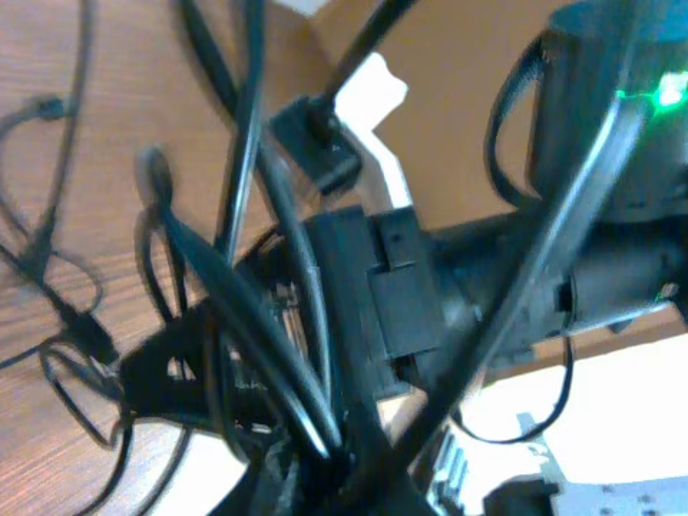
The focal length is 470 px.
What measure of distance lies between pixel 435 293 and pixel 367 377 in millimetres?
37

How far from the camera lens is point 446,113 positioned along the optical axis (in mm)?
859

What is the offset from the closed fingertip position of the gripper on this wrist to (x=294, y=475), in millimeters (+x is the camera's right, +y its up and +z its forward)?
(-5, 3, -30)

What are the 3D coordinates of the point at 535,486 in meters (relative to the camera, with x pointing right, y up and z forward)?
(0.163, -0.195, 0.396)

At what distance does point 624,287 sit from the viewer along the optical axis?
0.18 meters

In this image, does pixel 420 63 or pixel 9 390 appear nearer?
pixel 9 390

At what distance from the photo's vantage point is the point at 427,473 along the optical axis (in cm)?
52.0

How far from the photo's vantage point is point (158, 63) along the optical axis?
0.48 meters

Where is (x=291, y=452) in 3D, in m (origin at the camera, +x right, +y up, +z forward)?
(-0.008, -0.030, 0.071)

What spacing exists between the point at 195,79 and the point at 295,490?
545mm

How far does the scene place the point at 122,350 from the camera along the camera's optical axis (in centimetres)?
31.7

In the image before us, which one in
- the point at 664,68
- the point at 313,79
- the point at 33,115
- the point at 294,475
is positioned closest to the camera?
the point at 294,475

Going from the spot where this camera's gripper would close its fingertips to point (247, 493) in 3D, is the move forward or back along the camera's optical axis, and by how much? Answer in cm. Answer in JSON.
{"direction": "back", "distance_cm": 3.4}

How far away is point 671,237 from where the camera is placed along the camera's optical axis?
181 mm

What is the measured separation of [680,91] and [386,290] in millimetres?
102

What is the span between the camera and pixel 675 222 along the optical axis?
18.0 cm

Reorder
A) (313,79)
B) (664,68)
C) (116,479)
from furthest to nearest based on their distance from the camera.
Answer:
1. (313,79)
2. (116,479)
3. (664,68)

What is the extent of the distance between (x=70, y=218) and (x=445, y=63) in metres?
0.71

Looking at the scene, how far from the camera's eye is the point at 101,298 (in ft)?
1.05

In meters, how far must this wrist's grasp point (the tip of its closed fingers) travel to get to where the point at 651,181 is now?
0.13

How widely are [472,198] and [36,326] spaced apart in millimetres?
742

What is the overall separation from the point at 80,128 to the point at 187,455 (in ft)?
0.87

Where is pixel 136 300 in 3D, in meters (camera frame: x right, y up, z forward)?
(-0.154, -0.031, 0.344)

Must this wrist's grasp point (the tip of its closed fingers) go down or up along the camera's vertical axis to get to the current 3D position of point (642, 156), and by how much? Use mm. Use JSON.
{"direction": "up", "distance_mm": 66}

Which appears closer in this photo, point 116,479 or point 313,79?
point 116,479

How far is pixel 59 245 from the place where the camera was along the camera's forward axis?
31.2cm

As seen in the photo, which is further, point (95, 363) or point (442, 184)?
point (442, 184)
